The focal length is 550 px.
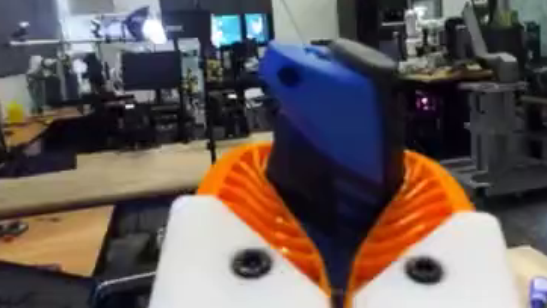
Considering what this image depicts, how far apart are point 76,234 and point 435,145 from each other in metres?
3.755

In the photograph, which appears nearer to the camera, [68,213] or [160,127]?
[68,213]

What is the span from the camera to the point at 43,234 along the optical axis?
181.3 centimetres

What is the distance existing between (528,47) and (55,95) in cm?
470.9

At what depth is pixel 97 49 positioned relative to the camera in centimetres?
601.8

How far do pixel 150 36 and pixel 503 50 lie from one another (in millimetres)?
3366

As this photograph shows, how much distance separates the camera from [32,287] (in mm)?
1062

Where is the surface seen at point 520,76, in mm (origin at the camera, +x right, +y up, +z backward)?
(1972, 619, -4226)

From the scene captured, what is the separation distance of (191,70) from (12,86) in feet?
7.025

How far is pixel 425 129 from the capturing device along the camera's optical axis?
16.173 ft

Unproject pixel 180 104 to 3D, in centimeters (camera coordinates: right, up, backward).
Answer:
(-72.0, 39.0, -440.3)

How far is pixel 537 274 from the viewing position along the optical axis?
0.933 metres

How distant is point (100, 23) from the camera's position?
631.8 centimetres

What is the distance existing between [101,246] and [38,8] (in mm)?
5098

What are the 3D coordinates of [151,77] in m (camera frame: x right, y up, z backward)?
(-0.981, 0.627, -4.576)

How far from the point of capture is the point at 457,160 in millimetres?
4640

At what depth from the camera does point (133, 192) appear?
7.309 feet

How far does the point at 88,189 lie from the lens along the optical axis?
2353 millimetres

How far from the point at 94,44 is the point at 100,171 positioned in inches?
148.01
